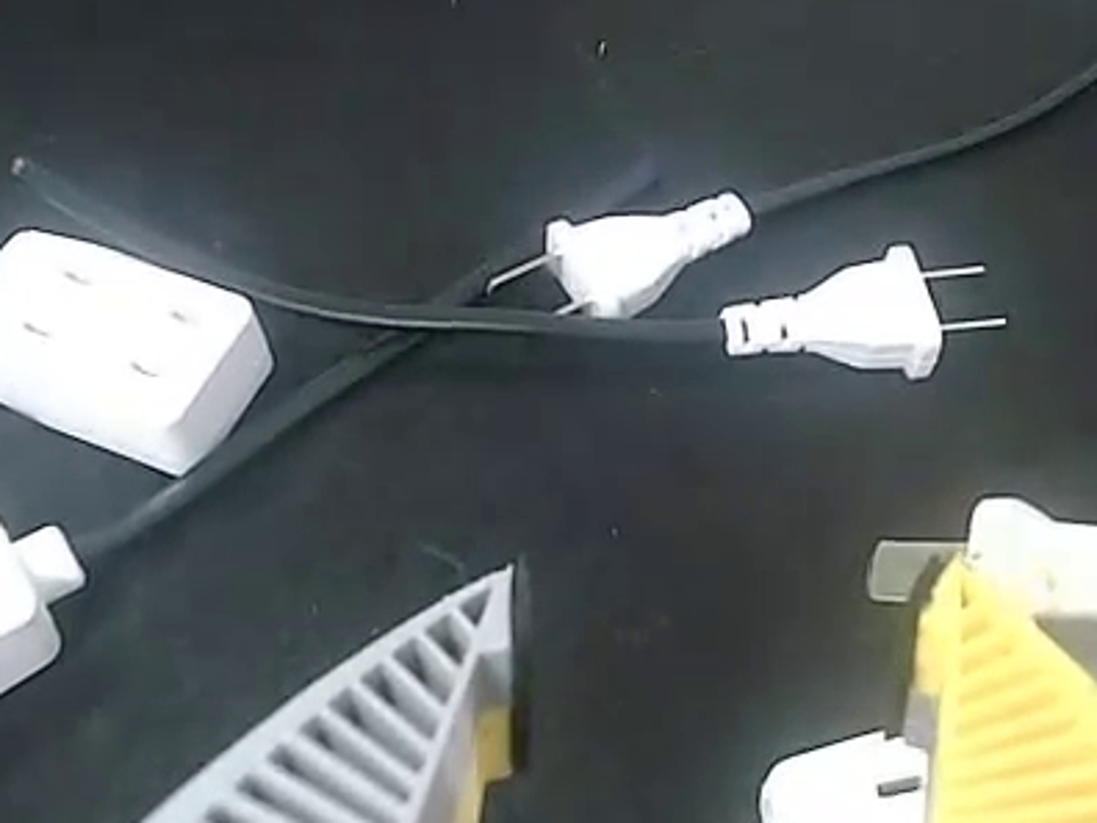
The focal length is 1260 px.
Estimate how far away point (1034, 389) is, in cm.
23.4
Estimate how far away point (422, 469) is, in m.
0.221
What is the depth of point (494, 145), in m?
0.263
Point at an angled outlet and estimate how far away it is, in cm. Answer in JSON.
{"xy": [114, 350], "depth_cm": 21.1}
